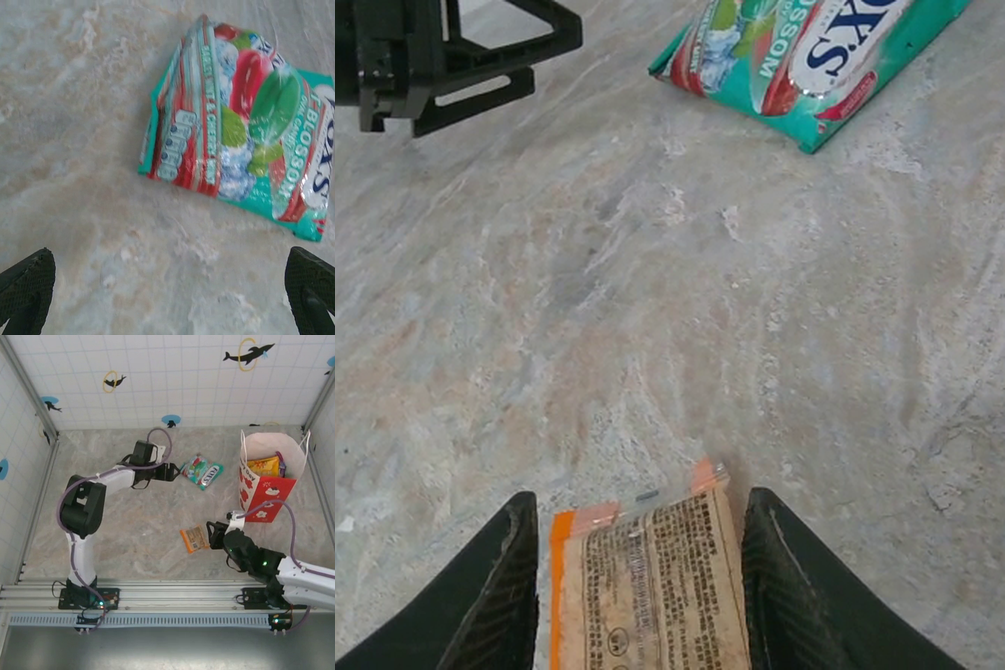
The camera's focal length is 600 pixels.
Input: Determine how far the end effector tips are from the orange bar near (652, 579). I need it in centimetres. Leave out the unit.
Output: 11.3
